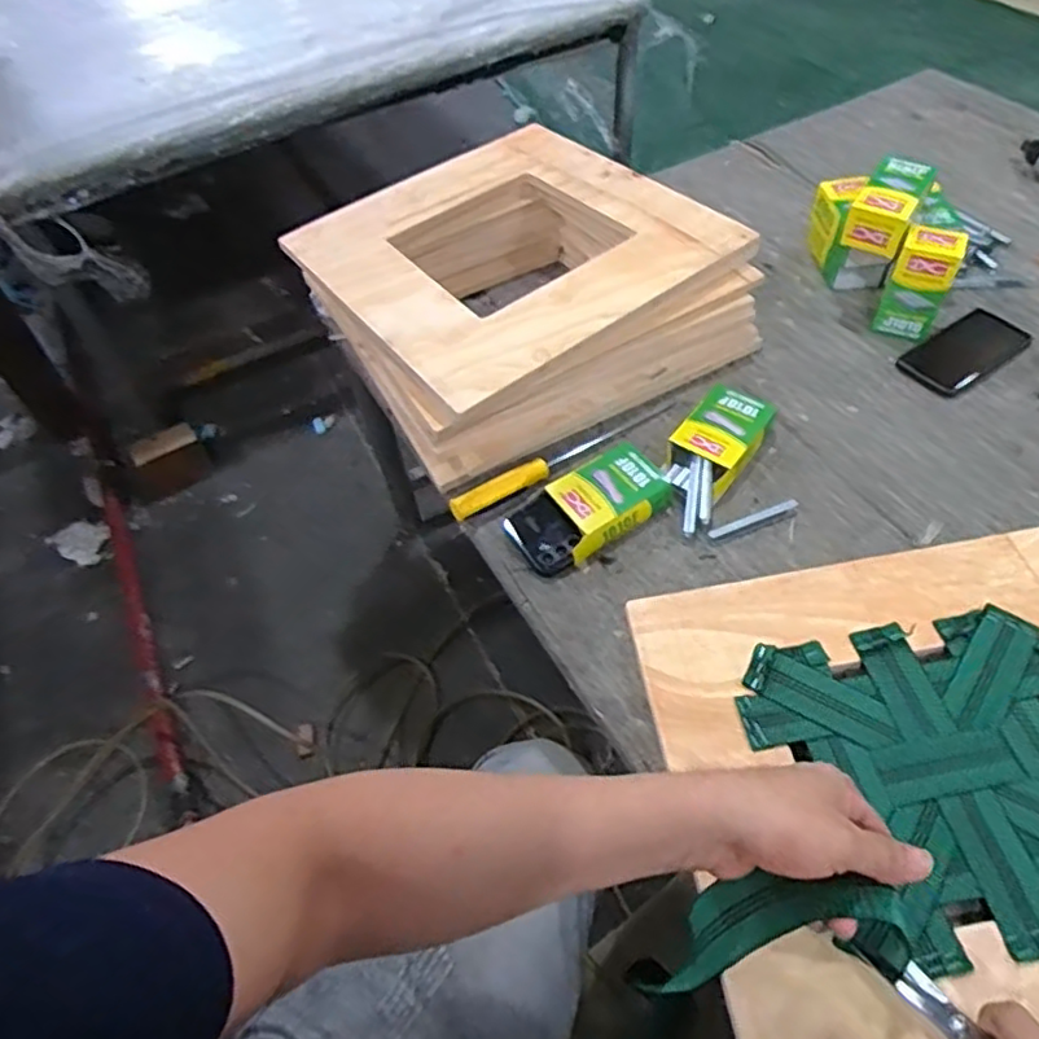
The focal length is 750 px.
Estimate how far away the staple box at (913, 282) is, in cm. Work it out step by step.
Opposite edges: (945, 229), (892, 337)
True size across the line of sight ≈ 14.4 cm
Size in the image = √((945 - 892)² + (337 - 229)²) = 120 px
Depth = focal length × true size / size in the image = 750 × 14.4 / 120 = 90.0 cm
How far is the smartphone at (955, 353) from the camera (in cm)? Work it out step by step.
Opposite edges: (896, 366), (1032, 338)
True size across the line of sight ≈ 16.7 cm
Size in the image = √((1032 - 896)² + (366 - 338)²) = 139 px
Depth = focal length × true size / size in the image = 750 × 16.7 / 139 = 90.1 cm
